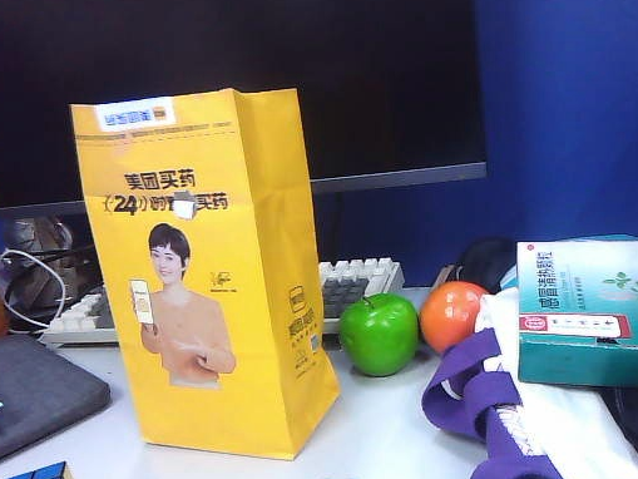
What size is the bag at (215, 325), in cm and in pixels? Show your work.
Real size ≈ 27.6 cm
Edges: (183, 96), (233, 451)
Size in the image = √((233 - 183)² + (451 - 96)²) = 359 px
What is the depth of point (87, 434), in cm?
52.9
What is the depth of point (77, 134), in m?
0.419
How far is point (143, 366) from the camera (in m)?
0.470
